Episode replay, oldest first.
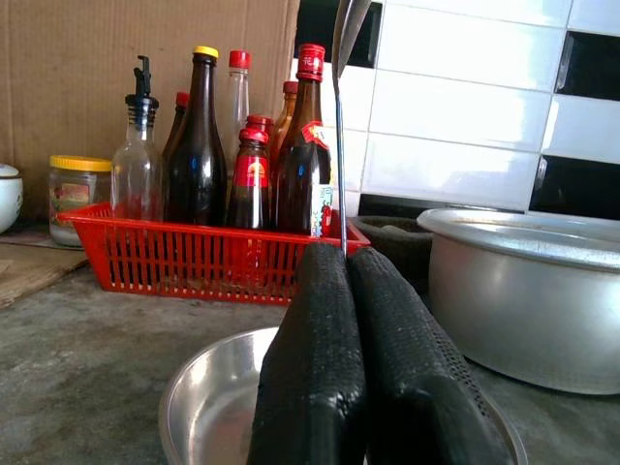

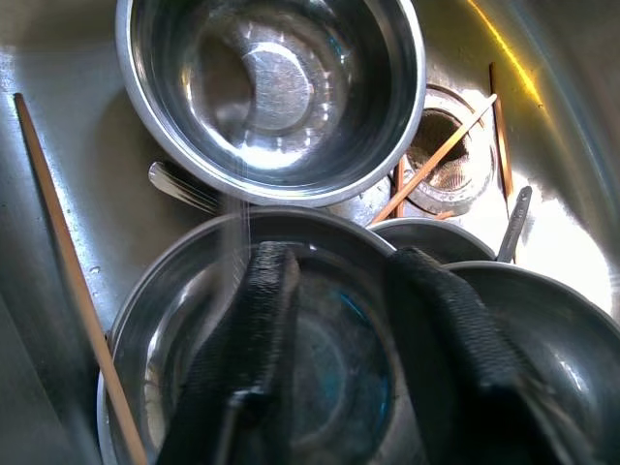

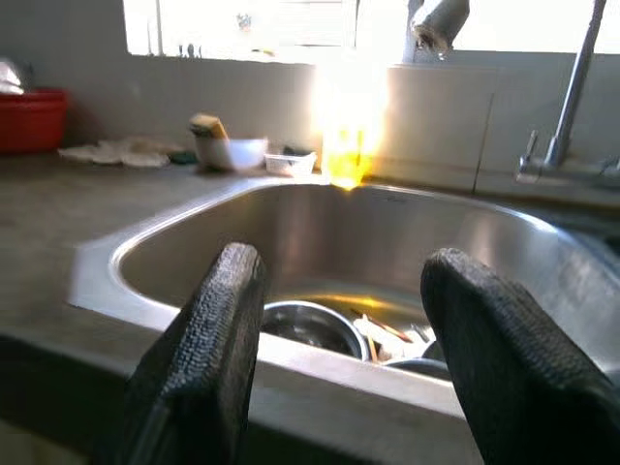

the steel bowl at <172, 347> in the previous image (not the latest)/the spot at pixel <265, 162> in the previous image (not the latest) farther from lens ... spot at pixel <265, 162> in the previous image (not the latest)
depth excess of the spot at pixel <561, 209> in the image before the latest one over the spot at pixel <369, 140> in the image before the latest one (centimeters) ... 8.8
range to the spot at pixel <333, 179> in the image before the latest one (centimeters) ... 21.9
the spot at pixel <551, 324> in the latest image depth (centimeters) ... 6.6
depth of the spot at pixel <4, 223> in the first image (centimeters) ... 53.7
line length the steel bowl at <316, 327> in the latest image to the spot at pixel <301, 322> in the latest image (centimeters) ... 2.1
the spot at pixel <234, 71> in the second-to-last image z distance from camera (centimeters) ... 23.8
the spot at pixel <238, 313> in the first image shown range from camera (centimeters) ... 39.5
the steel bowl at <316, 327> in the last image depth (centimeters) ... 52.1
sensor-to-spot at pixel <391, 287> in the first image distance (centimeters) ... 7.5
